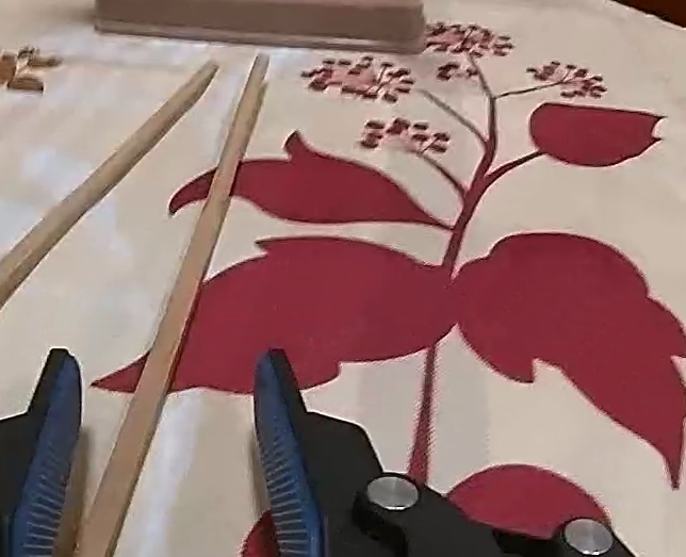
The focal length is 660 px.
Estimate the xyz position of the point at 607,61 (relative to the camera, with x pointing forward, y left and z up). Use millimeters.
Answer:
(338, -156, 114)

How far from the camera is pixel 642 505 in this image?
13.3 cm

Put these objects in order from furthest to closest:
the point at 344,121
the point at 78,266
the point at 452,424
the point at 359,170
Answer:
the point at 344,121 → the point at 359,170 → the point at 78,266 → the point at 452,424

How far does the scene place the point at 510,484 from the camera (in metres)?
0.14

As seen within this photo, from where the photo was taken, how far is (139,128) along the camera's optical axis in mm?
243

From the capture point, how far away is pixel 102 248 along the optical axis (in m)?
0.18

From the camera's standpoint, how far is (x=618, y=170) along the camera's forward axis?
0.24 m

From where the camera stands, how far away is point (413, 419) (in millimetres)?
149

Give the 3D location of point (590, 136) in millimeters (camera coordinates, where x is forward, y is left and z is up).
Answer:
(264, -109, 56)

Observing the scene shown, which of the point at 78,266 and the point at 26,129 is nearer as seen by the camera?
the point at 78,266

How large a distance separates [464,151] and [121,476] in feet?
0.57

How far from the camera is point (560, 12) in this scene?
0.41m

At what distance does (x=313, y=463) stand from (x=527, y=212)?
14.6cm

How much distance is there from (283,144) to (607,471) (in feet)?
0.53

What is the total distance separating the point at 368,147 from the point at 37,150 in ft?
0.41

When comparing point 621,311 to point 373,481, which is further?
point 621,311

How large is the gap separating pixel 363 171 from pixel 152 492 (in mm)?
138

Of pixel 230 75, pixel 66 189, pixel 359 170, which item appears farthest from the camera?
pixel 230 75

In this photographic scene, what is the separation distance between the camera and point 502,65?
31.9cm

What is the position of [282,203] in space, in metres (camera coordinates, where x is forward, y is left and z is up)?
(0.208, 0.019, 0.024)

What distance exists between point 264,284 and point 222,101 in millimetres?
119

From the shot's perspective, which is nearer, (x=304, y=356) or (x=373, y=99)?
(x=304, y=356)

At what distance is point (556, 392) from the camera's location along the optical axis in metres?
0.16
